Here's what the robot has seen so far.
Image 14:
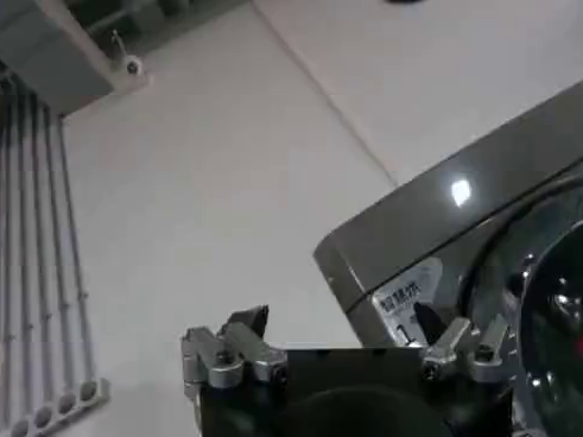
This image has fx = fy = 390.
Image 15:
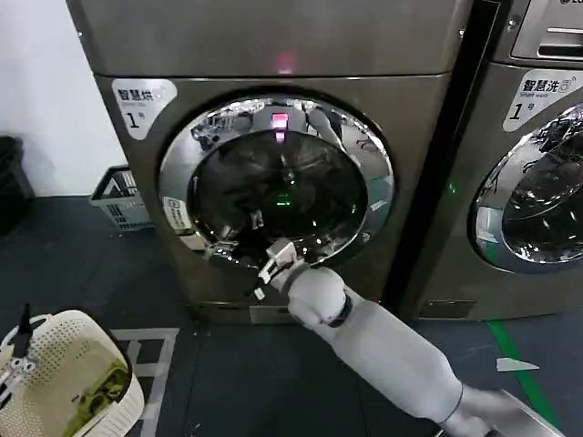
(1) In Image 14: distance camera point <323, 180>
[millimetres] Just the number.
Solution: 1293
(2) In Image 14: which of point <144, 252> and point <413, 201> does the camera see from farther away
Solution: point <144, 252>
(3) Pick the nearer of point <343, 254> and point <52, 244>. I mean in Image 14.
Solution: point <343, 254>
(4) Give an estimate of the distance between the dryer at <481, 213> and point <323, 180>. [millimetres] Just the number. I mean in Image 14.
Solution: 734
